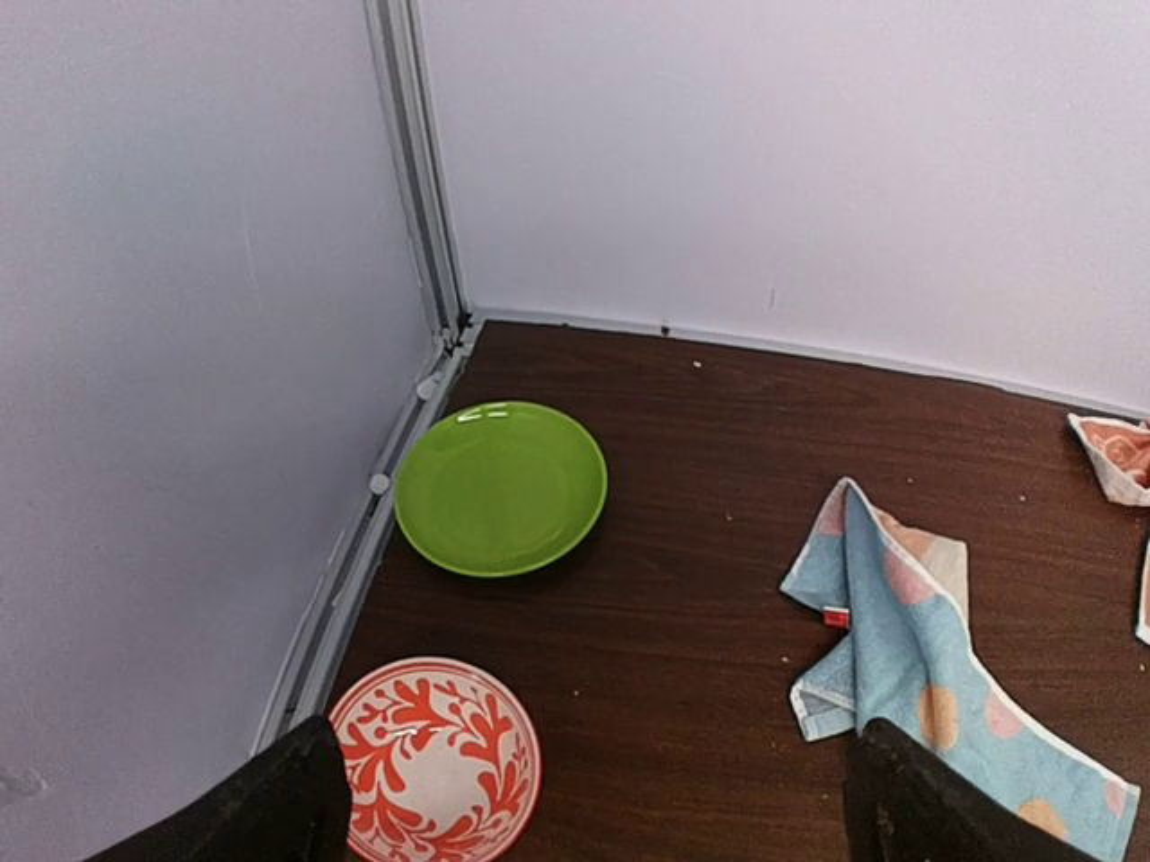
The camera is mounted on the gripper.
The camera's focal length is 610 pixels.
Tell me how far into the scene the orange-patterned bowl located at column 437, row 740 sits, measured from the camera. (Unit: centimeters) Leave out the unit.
30.6
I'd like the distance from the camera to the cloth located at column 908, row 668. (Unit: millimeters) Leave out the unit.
305
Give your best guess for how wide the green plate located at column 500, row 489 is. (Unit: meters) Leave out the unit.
0.150
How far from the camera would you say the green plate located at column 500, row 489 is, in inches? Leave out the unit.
16.9
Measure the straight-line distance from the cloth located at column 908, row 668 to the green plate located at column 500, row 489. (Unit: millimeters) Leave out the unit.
297
